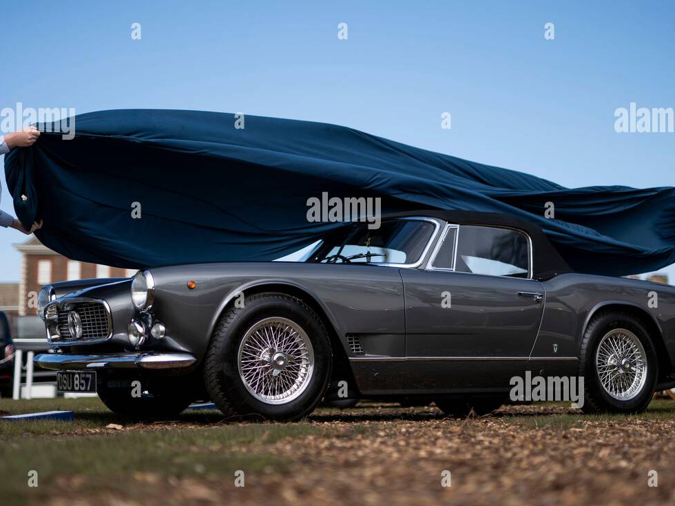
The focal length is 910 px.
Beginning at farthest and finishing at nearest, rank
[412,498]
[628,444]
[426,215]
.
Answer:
1. [426,215]
2. [628,444]
3. [412,498]

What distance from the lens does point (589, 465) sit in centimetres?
344

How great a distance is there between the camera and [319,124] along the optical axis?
7.76 meters

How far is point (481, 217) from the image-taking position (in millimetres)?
7041

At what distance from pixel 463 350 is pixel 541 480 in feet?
11.0

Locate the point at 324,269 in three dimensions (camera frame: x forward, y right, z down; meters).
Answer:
(5.97, -0.08, 0.11)

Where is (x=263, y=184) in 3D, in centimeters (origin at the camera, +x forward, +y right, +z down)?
(711, -58, -54)

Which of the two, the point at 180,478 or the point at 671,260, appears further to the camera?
the point at 671,260

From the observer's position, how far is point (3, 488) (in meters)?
2.88

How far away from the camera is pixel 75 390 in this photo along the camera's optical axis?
583 cm

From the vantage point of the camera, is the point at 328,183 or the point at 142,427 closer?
the point at 142,427

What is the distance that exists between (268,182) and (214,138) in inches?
21.3

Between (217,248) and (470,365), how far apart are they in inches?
86.9

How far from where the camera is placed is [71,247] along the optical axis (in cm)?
705

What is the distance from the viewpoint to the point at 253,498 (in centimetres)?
274

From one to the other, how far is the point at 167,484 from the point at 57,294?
3686mm

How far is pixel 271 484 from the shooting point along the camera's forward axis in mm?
2953

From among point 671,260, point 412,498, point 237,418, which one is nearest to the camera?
point 412,498

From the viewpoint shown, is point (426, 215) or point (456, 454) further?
point (426, 215)

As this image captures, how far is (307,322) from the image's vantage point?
576 cm

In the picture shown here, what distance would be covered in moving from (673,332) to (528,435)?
319 centimetres

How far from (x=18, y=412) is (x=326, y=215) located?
2911mm

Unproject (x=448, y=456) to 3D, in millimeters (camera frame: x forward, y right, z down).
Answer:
(3686, 449, 824)
